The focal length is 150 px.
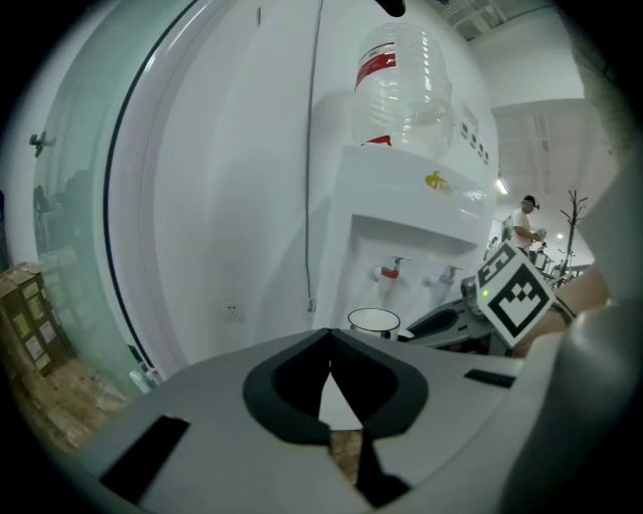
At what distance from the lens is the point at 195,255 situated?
38.8 cm

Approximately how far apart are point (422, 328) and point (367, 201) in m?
0.204

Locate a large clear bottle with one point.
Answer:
(402, 84)

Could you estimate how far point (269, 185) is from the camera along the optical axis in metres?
0.407

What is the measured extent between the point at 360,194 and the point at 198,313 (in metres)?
0.623

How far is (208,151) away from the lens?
1.037ft

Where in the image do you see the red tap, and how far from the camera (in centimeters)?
(389,268), 19.9 centimeters

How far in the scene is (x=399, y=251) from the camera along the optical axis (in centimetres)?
23.5

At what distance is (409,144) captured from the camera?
0.796 ft

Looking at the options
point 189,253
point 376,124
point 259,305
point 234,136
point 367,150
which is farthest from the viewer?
point 259,305

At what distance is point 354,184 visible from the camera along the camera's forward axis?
18.4 cm

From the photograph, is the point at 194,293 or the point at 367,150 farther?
the point at 194,293

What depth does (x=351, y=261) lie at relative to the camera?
0.238 m

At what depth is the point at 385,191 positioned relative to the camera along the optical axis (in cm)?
18.3

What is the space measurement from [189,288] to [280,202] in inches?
16.54

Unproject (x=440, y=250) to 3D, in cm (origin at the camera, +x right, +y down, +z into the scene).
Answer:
(20.6, -1.0, 22.8)

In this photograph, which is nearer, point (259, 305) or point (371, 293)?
point (371, 293)

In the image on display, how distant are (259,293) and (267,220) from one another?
24.7cm

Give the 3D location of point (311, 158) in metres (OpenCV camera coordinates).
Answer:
(-0.034, -0.301, 0.416)

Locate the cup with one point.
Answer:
(374, 320)
